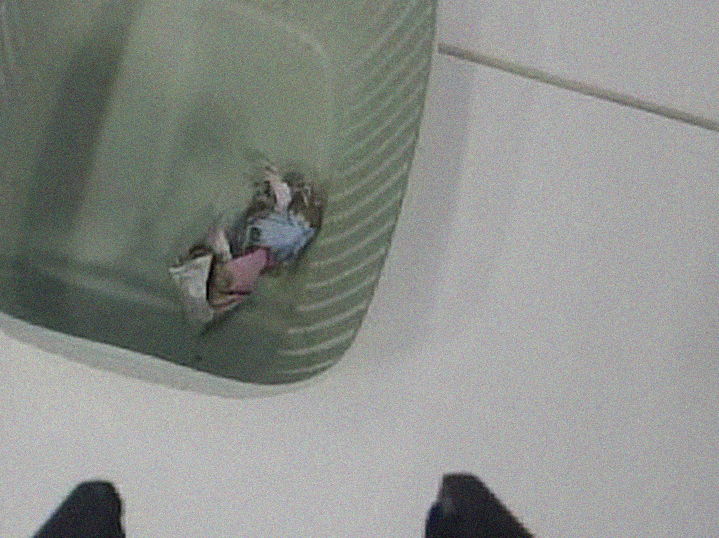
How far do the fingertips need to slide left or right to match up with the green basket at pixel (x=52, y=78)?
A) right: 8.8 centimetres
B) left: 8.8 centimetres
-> B
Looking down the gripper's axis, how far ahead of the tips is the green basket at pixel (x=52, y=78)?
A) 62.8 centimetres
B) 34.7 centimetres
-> B
